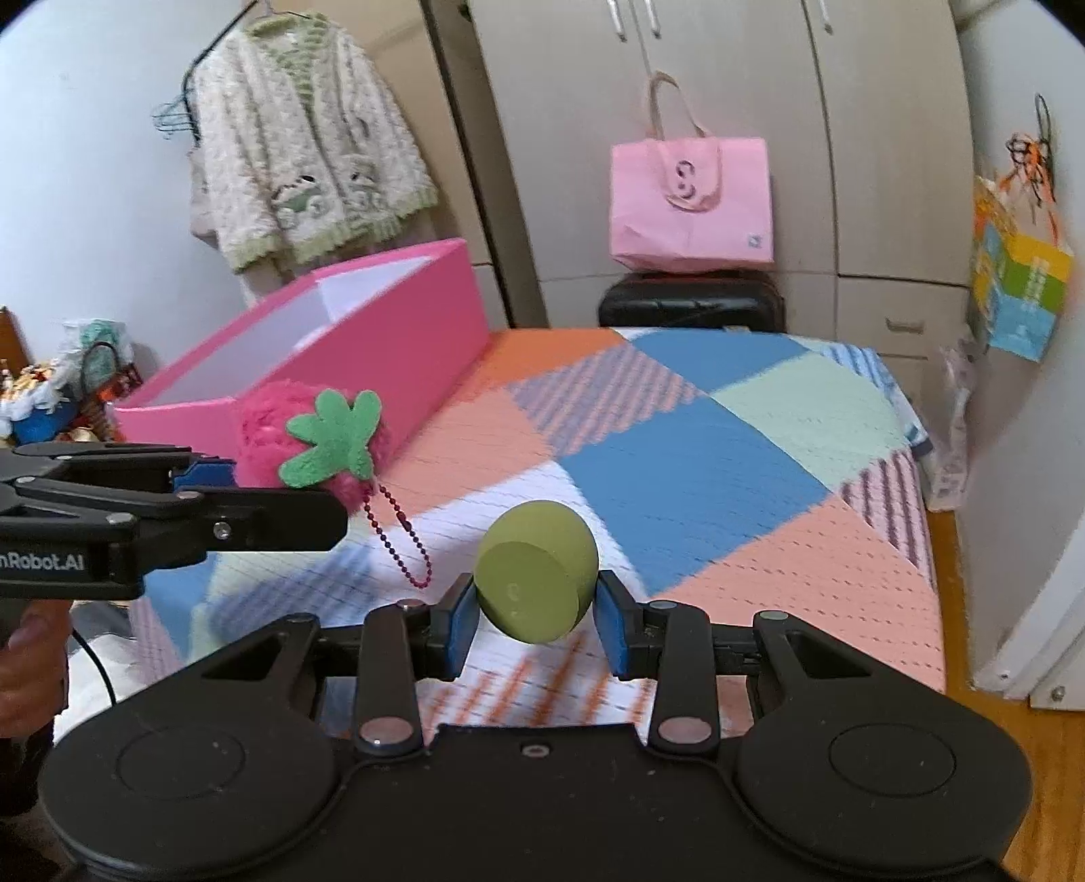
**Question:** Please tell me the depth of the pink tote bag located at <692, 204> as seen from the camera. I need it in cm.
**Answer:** 82.6cm.

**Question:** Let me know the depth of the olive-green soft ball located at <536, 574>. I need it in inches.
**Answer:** 5.2in.

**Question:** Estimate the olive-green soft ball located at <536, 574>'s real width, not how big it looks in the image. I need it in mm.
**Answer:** 33mm.

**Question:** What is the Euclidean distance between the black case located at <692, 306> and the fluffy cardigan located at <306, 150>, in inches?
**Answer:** 35.3in.

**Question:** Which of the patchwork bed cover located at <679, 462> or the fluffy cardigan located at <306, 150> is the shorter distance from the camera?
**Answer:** The patchwork bed cover.

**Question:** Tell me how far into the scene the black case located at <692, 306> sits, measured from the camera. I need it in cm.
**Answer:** 86.1cm.

